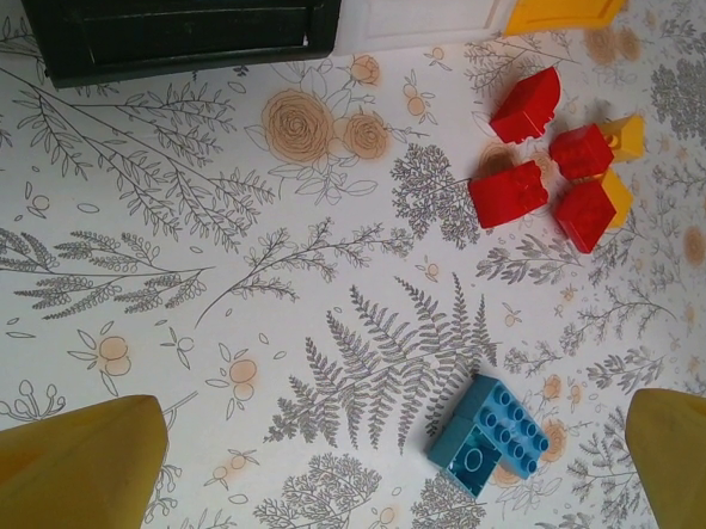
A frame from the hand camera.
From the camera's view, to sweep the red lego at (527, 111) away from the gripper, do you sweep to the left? No.
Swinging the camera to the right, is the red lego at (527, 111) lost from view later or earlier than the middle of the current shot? Later.
